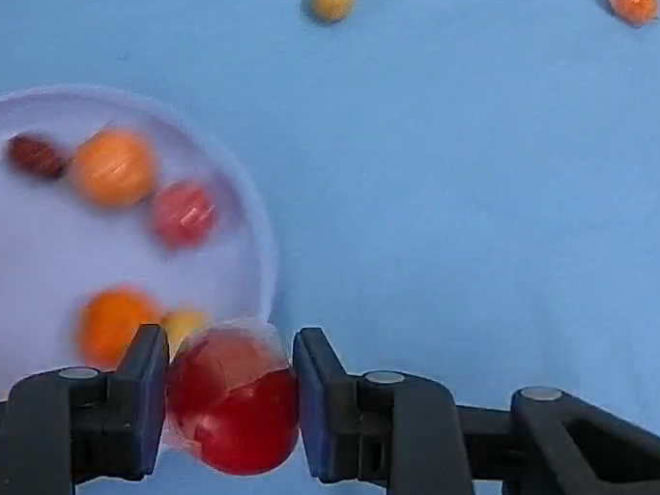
The width across the red fruit at (183,210) works out to 0.03 metres.
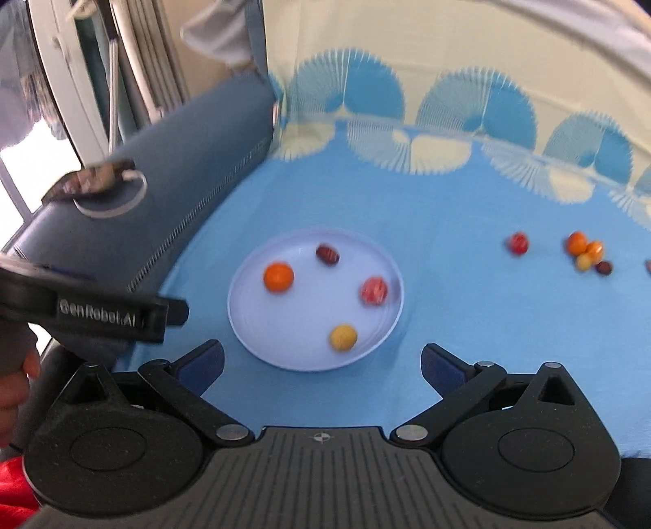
The width across the pale blue plate works out to 0.19 metres.
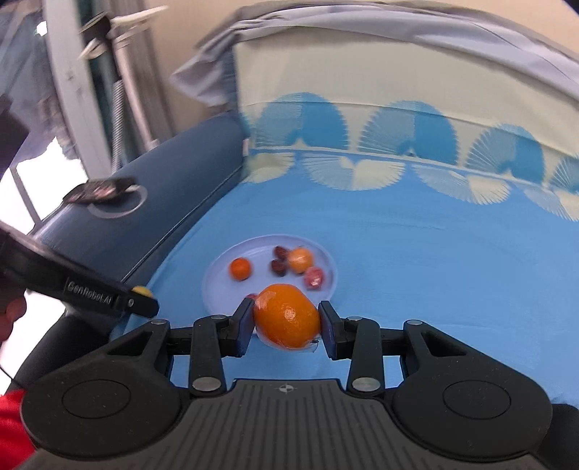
The width across the orange oval fruit at (240,268) works out to 0.04 metres.
